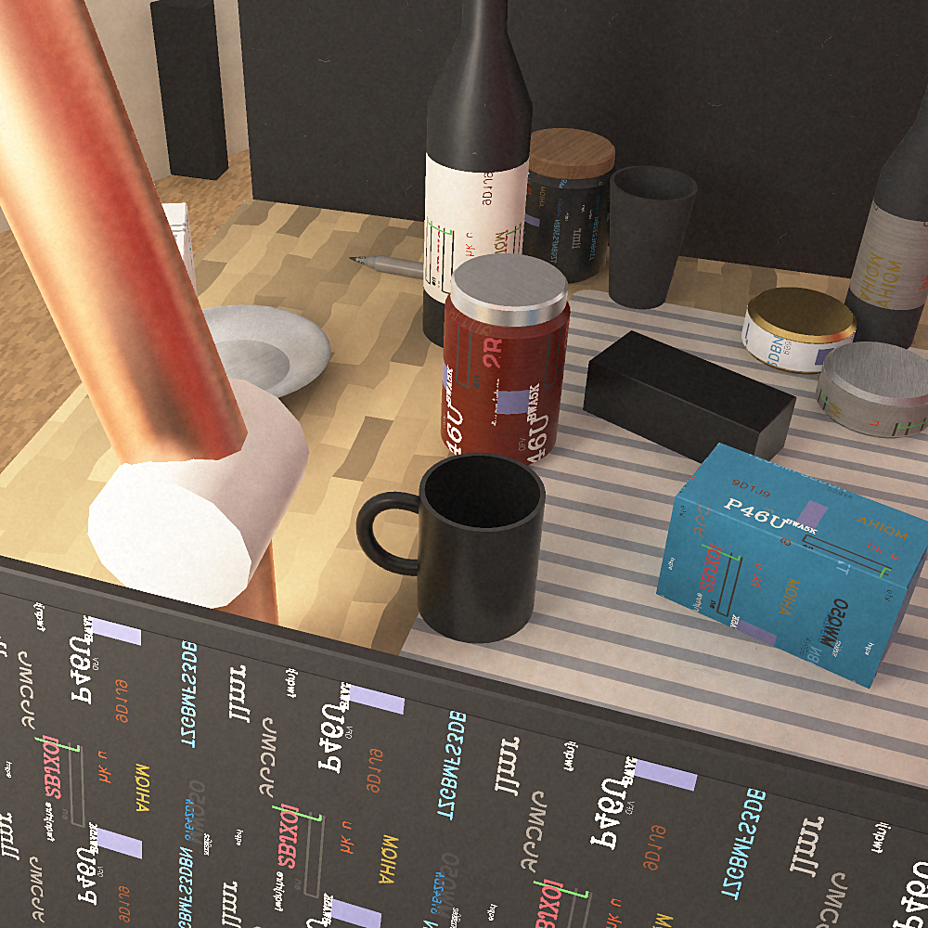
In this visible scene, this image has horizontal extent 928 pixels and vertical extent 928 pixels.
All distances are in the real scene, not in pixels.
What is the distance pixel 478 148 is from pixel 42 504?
380 mm

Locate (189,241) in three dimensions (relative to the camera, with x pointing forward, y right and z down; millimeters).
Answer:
(683, -165, -133)

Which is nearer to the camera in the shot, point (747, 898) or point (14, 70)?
point (747, 898)

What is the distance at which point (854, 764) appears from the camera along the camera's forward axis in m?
0.589

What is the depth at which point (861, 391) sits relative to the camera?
809 mm

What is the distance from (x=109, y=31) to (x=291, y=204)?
6.832ft

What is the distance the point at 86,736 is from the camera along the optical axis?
37.7 cm

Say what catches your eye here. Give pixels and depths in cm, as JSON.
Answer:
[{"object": "can", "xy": [796, 328], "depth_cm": 87.5}, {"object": "mug", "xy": [463, 560], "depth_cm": 61.0}]

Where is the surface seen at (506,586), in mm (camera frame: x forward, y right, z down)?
(624, 23, 67)

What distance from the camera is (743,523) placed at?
62.1cm

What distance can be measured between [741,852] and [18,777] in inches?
9.56

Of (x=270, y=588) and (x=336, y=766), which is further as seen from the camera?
(x=270, y=588)

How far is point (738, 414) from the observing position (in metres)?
0.763

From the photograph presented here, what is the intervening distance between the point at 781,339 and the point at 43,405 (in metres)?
1.787

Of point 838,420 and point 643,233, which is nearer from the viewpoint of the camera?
point 838,420

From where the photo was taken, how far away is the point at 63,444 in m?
0.783

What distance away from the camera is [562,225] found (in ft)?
3.137

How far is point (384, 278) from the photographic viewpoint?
990 mm
